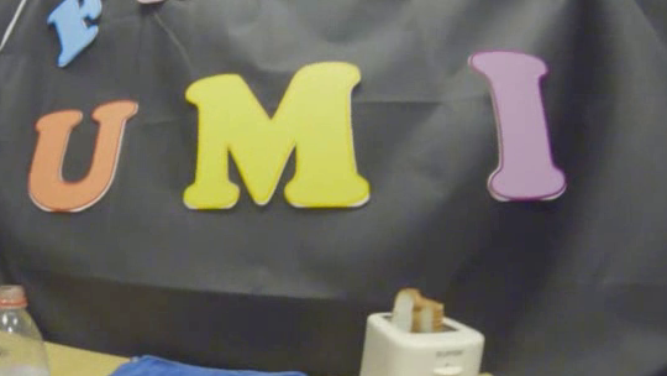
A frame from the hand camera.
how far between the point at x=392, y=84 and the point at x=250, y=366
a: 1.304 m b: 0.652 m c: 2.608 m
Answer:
b: 0.652 m
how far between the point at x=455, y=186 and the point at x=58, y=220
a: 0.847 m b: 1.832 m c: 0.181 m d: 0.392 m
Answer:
a: 0.847 m
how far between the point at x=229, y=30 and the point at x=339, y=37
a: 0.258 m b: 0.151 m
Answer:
a: 0.258 m
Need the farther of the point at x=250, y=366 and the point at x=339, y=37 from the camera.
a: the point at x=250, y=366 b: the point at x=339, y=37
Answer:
b: the point at x=339, y=37
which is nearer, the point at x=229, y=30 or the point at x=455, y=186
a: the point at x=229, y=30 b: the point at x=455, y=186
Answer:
b: the point at x=455, y=186
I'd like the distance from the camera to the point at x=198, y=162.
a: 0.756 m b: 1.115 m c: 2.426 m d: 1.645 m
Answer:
a: 0.756 m
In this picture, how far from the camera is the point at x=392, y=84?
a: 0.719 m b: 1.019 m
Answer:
a: 0.719 m
